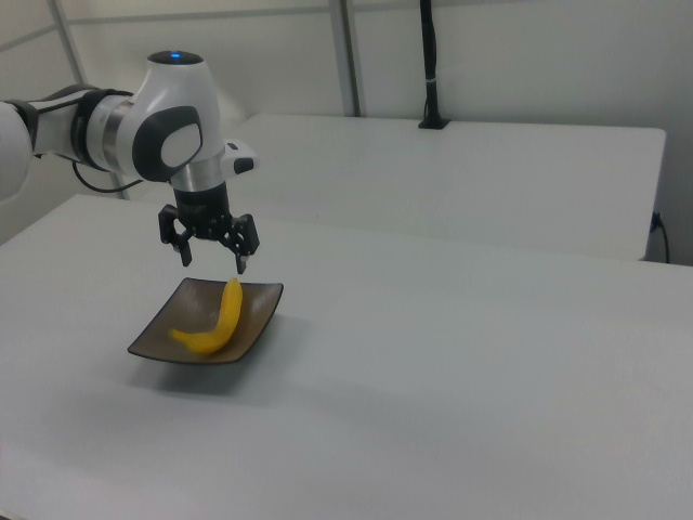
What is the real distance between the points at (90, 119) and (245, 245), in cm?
29.3
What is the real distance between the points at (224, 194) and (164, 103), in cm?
19.1
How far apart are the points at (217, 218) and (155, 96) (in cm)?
22.8
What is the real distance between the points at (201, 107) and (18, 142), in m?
0.28
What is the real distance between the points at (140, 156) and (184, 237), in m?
0.24
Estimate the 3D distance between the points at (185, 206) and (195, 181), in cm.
5.4
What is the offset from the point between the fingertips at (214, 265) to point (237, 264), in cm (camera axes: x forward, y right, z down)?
-2.9, 4.1, -0.2
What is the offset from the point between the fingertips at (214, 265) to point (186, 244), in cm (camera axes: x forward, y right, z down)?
-1.0, -4.3, -3.4
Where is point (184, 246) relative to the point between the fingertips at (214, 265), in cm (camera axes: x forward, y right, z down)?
-1.5, -4.5, -3.1
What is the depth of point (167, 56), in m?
0.82
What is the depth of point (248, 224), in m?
0.98
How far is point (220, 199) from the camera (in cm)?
94.9
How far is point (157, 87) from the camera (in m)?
0.80
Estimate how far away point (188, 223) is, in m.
0.99
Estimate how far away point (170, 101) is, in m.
0.80
